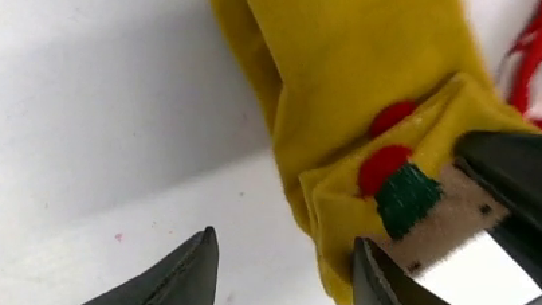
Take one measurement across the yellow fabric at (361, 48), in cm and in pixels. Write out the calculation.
Real span: about 7.1 cm
Edge pixels: (251, 84), (463, 17)
Apparent span = sqrt((463 - 251)^2 + (84 - 17)^2) = 222 px
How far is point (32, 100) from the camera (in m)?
0.144
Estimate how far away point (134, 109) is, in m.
0.159
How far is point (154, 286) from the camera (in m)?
0.101
